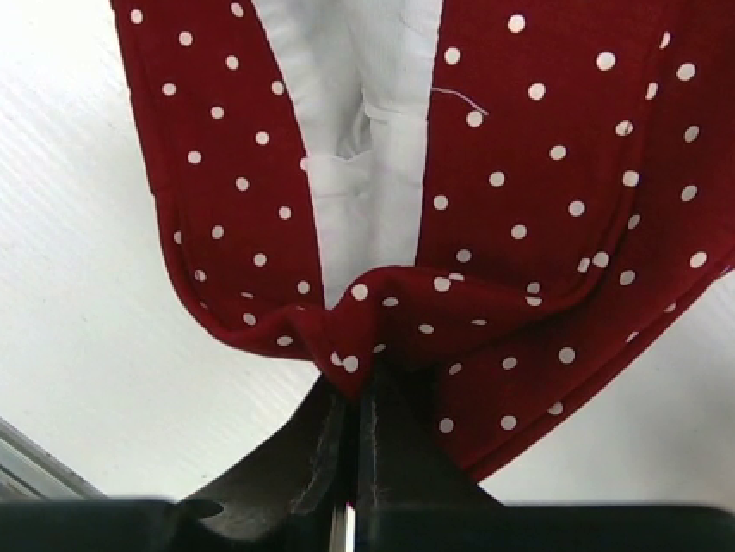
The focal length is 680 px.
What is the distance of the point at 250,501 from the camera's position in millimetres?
75

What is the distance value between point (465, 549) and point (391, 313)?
0.112 metres

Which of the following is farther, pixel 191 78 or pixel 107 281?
pixel 107 281

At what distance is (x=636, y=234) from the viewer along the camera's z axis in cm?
14.8

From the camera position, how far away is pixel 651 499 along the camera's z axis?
0.740 feet

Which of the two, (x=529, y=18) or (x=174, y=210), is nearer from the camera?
(x=529, y=18)

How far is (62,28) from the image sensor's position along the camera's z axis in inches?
7.08

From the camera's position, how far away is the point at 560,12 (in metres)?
0.133

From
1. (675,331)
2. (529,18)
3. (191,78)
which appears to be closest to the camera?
(529,18)

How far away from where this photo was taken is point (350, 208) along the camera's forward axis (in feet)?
0.532

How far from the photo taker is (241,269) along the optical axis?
16.9 cm

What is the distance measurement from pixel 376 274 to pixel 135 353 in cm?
11.1

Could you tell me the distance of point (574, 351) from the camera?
0.492 ft

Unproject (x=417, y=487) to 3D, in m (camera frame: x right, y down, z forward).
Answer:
(0.006, 0.025, 0.079)

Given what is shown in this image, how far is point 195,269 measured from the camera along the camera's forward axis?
17.0cm

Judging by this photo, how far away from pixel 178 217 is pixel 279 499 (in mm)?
106

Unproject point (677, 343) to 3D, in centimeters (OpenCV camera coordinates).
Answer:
(9.4, 2.0, 20.2)

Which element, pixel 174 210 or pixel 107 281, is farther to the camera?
pixel 107 281

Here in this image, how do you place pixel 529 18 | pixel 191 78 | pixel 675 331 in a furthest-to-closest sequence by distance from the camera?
pixel 675 331, pixel 191 78, pixel 529 18

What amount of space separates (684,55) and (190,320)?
0.500 feet

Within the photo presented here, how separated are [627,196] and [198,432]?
0.512ft

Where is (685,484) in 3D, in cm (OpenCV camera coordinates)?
(10.6, 7.0, 22.2)

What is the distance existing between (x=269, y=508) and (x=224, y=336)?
0.293ft
